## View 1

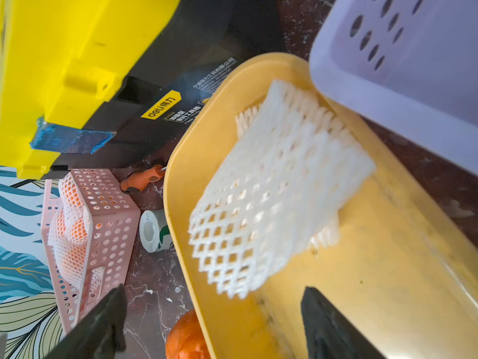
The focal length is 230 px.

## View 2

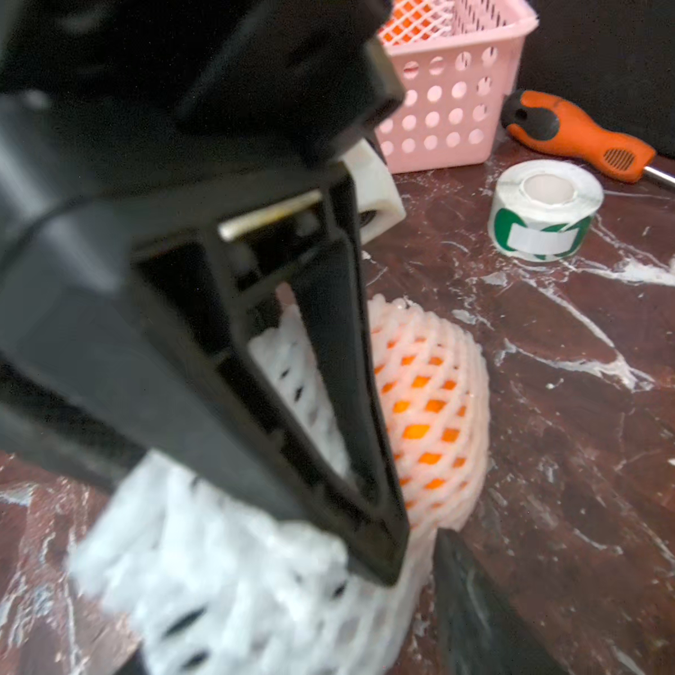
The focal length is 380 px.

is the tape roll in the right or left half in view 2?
right
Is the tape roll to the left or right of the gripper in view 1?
left
